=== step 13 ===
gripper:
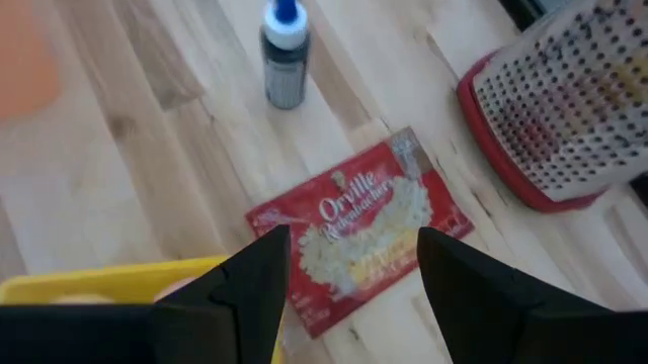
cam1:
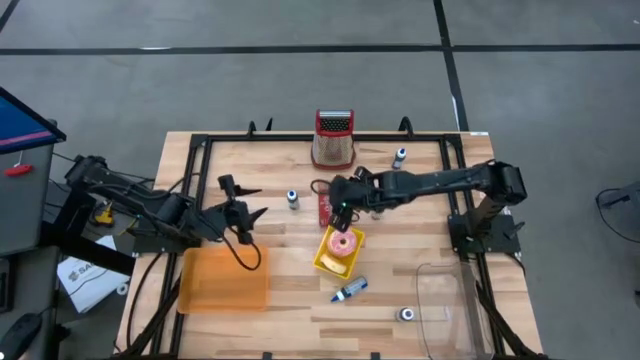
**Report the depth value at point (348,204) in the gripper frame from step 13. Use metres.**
0.265

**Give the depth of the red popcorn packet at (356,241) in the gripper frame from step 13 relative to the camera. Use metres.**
0.260

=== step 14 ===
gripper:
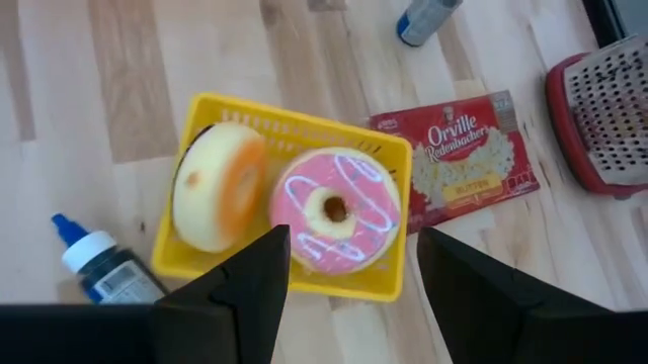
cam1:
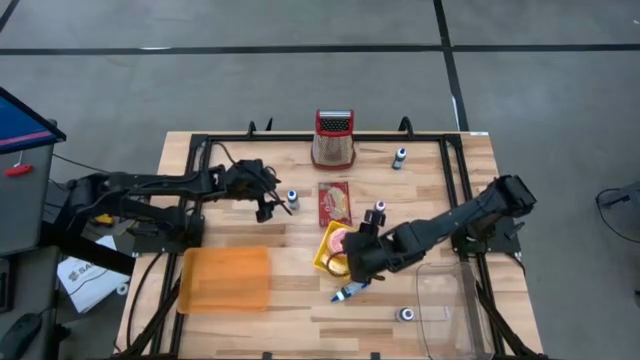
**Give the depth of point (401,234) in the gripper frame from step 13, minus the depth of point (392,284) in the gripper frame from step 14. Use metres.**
0.046

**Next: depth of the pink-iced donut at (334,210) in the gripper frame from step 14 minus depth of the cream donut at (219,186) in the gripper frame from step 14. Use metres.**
0.035

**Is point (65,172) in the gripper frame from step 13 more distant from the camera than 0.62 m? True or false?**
false

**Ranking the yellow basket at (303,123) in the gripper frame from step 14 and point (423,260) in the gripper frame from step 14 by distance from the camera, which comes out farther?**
yellow basket at (303,123) in the gripper frame from step 14

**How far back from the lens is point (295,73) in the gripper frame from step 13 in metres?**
0.238

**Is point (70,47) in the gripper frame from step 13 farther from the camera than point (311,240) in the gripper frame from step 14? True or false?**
true

